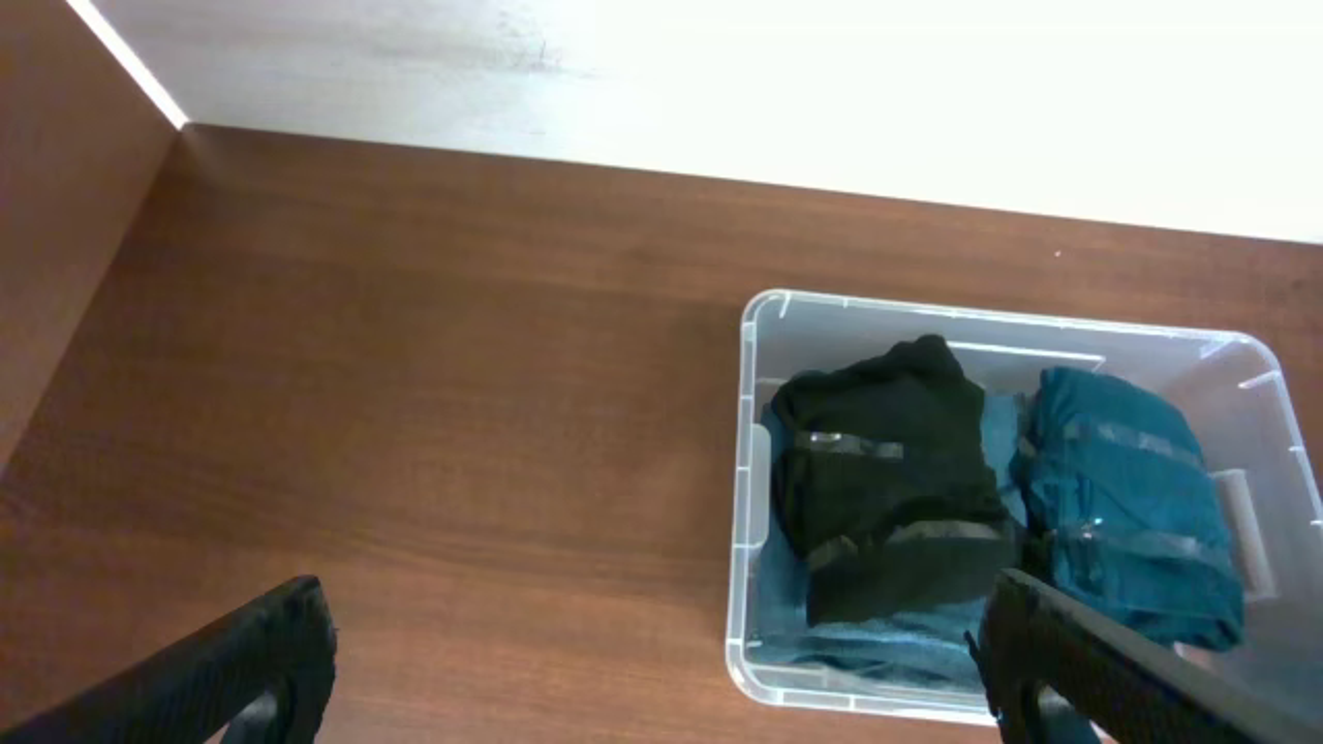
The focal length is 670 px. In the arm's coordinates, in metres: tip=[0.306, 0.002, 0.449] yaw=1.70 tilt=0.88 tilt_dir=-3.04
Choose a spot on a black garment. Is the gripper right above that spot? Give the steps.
Black garment: at (879, 472)
Going straight down, the gripper lands at: (642, 663)
Error right in the image ≈ 0.159 m
Error up in the image ≈ 0.119 m
Image right, in the arm's axes = (cos(yaw), sin(yaw)) = (cos(1.70), sin(1.70)) = (-0.129, 0.992)
Image up, in the arm's axes = (-sin(yaw), cos(yaw)) = (-0.992, -0.129)
Move = error right * image right + error up * image up = 0.159 * (-0.129, 0.992) + 0.119 * (-0.992, -0.129) = (-0.139, 0.142) m
Goal = tip + move = (0.306, 0.002) + (-0.139, 0.142) = (0.167, 0.144) m
Distance to move = sqrt((-0.139)^2 + 0.142^2) = 0.199 m
Lined up (within 0.02 m)? 0.199 >= 0.02, so no
